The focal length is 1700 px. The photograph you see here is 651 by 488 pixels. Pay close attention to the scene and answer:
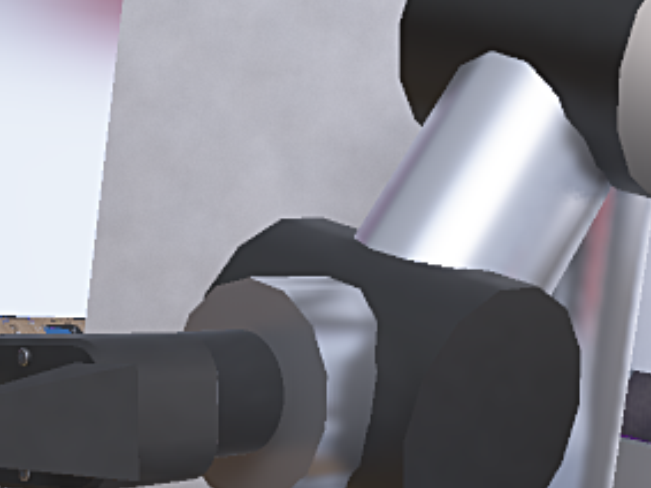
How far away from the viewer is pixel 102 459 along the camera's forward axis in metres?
0.45

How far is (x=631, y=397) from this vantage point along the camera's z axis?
108.7cm

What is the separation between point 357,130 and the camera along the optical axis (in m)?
0.88

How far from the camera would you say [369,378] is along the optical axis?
0.57 meters

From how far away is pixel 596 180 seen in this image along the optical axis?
0.64m

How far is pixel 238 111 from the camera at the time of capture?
894 mm
